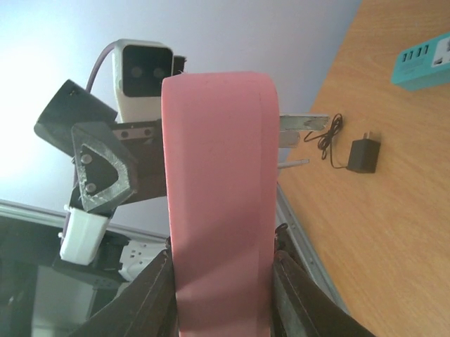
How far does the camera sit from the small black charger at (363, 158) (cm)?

around 40.9 centimetres

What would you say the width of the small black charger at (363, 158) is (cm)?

around 3.8 centimetres

